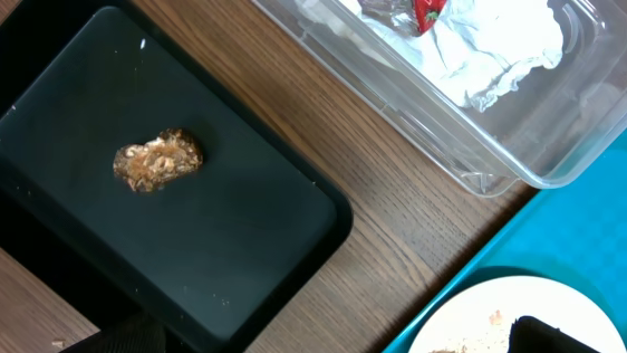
The estimated width of the brown food scrap seen at (152, 163) is 1.3 inches.
The object referred to as the brown food scrap seen at (152, 163) is roughly 2.6 inches long.
